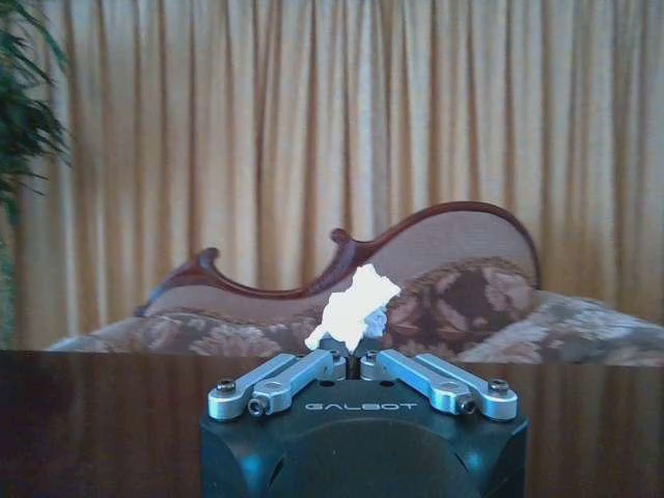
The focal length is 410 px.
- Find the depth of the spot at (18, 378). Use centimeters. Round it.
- Roughly 46 cm.
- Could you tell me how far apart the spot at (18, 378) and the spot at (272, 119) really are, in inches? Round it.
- The distance is about 78 in.
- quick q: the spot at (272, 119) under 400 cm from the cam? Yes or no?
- yes
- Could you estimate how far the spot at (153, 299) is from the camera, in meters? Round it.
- 1.76 m.
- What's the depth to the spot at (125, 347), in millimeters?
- Depth: 1467 mm.
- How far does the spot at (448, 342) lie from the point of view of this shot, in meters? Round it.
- Depth: 1.36 m.
